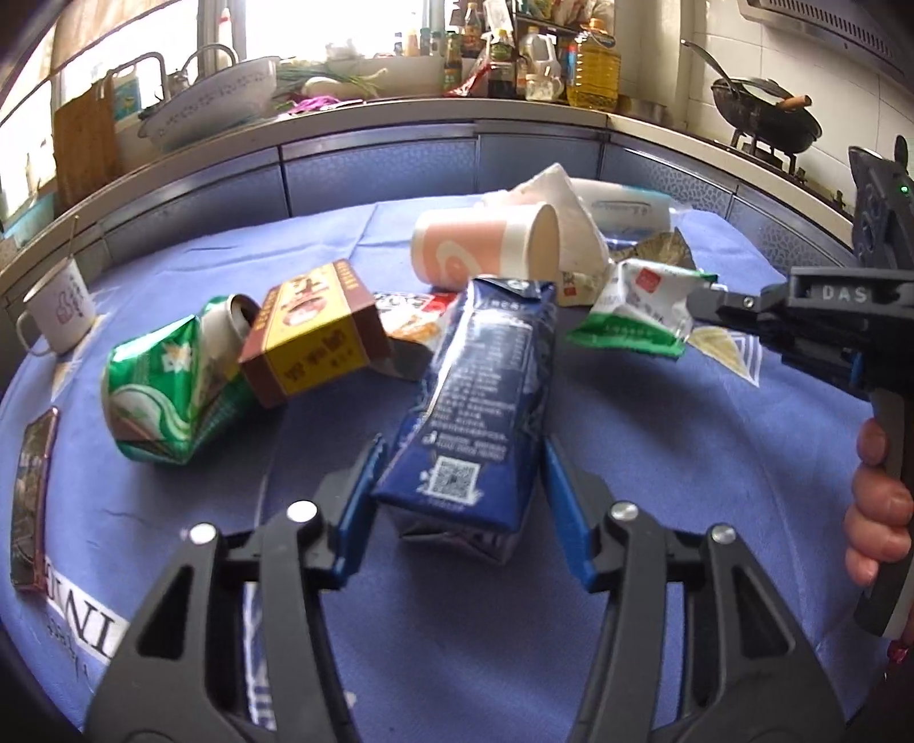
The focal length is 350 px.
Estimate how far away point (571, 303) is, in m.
0.236
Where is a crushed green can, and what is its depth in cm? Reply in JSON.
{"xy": [172, 385], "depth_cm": 12.5}
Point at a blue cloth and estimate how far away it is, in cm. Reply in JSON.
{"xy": [449, 648], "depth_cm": 9.6}
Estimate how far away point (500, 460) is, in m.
0.095
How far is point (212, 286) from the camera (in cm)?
26.6
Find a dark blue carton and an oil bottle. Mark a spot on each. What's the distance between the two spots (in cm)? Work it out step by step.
Dark blue carton: at (464, 460), depth ≈ 9.6 cm
Oil bottle: at (588, 96), depth ≈ 81.8 cm
Offset across the image ≈ 93.8 cm
Depth offset = 81.8 - 9.6 = 72.2 cm
Straight-line distance = √(offset across the image² + depth offset²) = √(93.8² + 72.2²) = 118.4 cm
